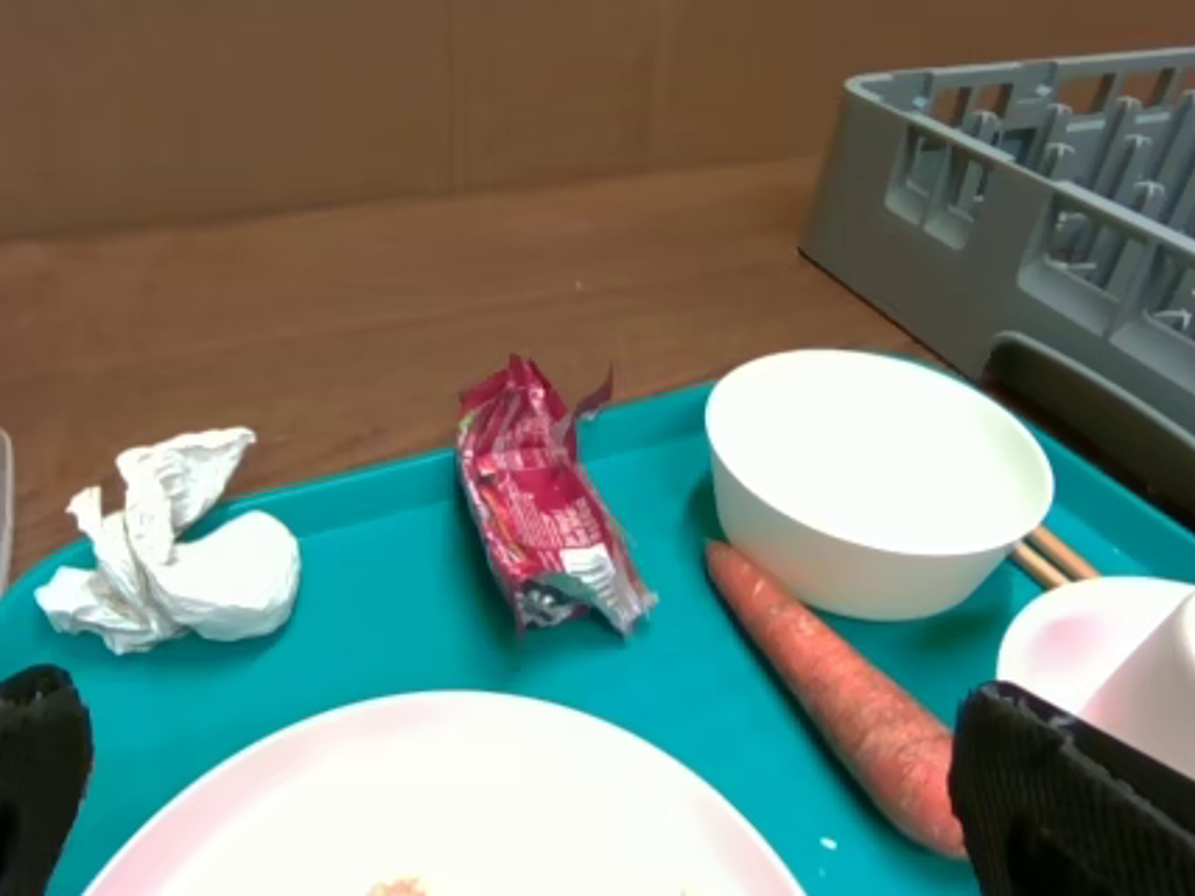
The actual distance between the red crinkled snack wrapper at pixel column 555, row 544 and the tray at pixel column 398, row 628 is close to 2.5 inches.
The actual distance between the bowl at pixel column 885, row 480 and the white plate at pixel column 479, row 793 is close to 7.8 inches.
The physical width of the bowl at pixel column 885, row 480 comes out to 4.5 inches.
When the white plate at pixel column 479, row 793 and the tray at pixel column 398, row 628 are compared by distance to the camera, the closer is the white plate.
